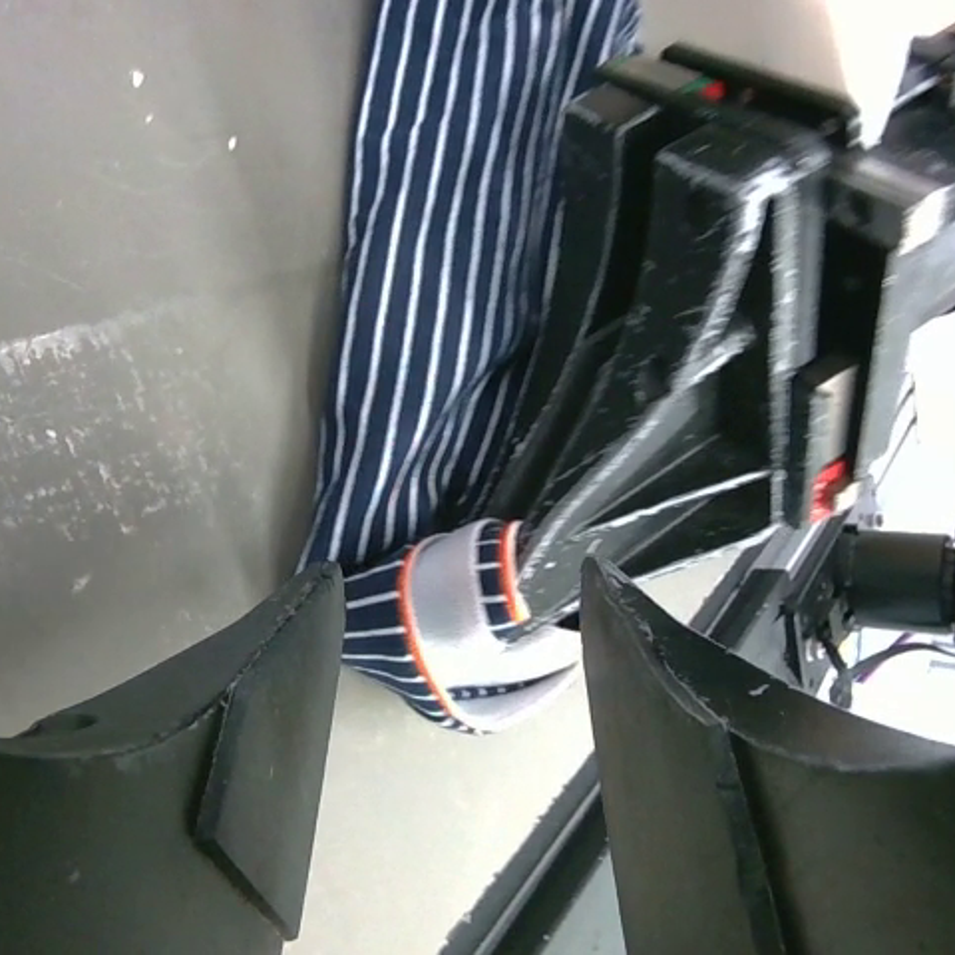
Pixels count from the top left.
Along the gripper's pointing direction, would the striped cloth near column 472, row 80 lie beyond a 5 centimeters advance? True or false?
True
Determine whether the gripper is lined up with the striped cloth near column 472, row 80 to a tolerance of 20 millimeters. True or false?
False
